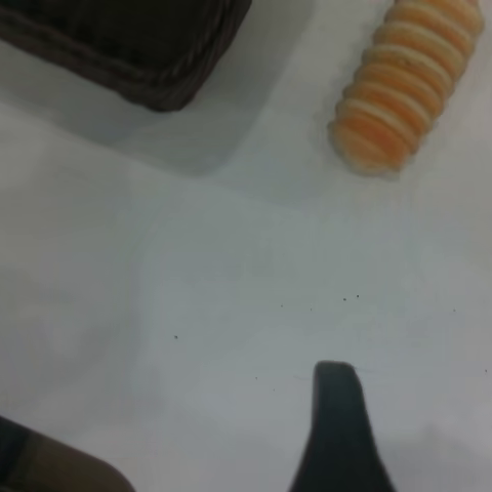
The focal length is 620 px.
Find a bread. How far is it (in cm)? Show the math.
Position in the image: (407, 82)
Endpoints: (363, 57), (447, 101)
Size in pixels = sqrt((447 - 363)^2 + (101 - 57)^2) = 95 px
Actual size ≈ 6.3 cm
Distance from the camera = focal length * actual size / size in pixels = 620 * 6.3 / 95 = 41.1 cm
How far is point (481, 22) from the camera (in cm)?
42.6
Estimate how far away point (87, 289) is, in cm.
42.0
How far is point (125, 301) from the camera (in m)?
0.416
